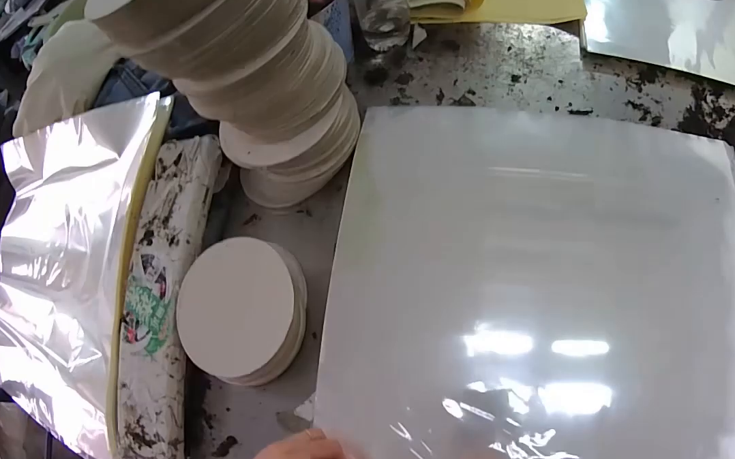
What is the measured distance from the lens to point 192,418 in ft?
1.547

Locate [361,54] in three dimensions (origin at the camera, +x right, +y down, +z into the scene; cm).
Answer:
(-2.1, -27.2, 62.1)

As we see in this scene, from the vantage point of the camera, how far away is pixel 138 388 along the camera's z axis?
1.450ft

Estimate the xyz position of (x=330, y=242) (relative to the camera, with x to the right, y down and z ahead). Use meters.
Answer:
(-0.044, 0.015, 0.496)

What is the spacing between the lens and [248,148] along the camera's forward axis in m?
0.457

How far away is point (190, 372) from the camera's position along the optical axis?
1.615 ft

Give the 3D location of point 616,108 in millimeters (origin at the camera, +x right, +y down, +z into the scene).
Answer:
(330, -179, 491)

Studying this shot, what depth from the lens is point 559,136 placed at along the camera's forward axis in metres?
0.473

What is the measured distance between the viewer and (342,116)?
496 millimetres

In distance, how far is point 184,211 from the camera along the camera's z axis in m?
0.505

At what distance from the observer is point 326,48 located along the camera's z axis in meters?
0.428

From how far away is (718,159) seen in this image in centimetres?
39.5

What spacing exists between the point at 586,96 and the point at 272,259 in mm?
456
